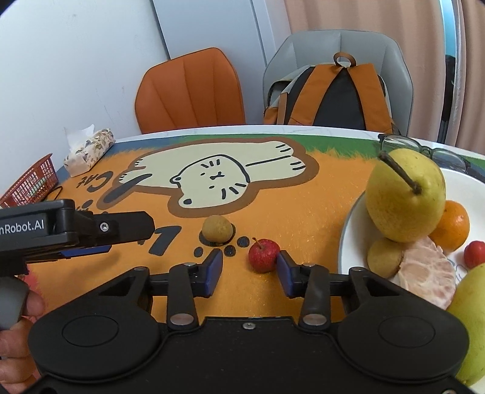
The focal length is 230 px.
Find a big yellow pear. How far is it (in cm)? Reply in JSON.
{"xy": [405, 190], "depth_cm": 9.6}
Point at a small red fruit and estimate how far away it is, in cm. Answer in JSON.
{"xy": [263, 252], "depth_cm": 16.7}
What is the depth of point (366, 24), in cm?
82.8
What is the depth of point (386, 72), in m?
0.457
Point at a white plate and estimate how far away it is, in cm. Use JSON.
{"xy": [349, 257], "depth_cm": 13.0}
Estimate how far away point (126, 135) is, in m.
0.844
